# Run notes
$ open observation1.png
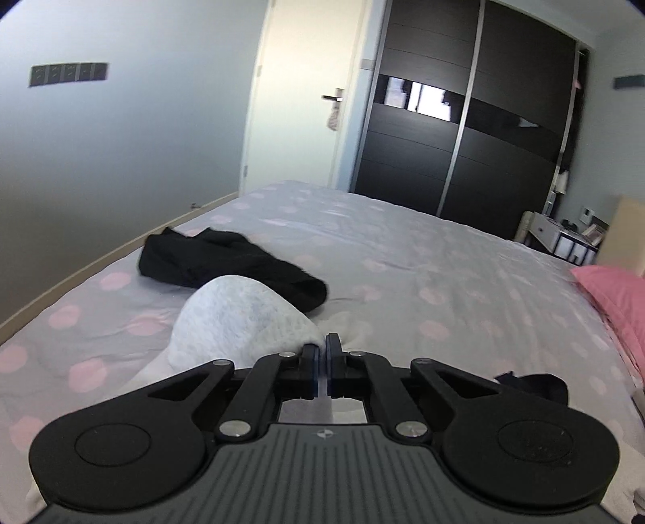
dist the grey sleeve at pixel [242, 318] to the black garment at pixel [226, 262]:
0.4 m
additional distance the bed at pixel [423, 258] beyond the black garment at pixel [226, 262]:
0.4 m
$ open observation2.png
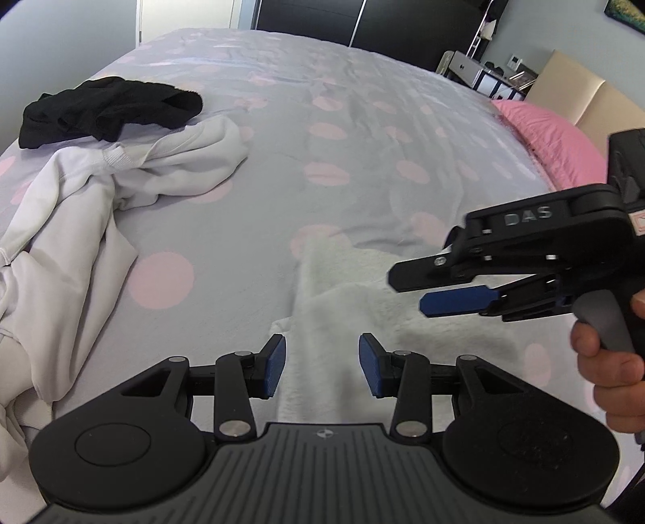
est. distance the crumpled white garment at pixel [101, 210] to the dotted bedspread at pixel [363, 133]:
0.5 m
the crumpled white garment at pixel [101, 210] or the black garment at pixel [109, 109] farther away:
the black garment
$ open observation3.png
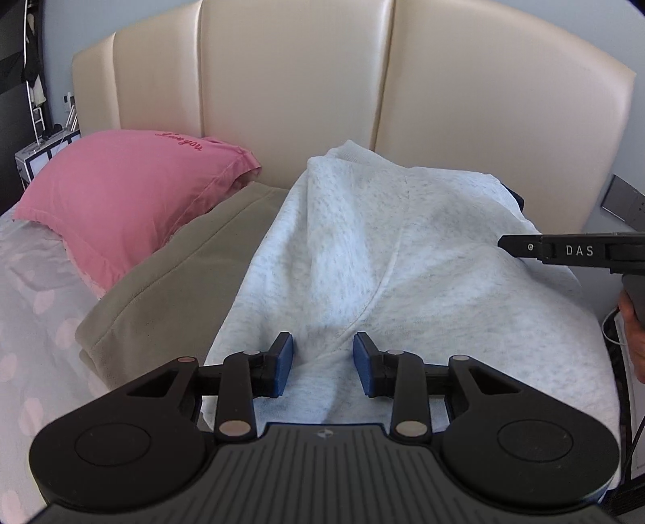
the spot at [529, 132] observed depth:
0.4 m
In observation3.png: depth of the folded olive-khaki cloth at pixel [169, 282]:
0.3 m
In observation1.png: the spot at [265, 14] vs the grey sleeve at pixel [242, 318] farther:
the spot at [265, 14]
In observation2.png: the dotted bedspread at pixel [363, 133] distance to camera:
0.6 m
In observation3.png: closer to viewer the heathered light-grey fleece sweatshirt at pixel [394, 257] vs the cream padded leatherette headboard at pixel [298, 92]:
the heathered light-grey fleece sweatshirt
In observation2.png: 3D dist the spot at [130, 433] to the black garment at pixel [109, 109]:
0.5 m
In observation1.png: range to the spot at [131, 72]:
1.0 m
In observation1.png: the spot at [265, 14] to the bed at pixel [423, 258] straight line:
2.3 m
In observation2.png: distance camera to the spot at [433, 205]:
0.5 m
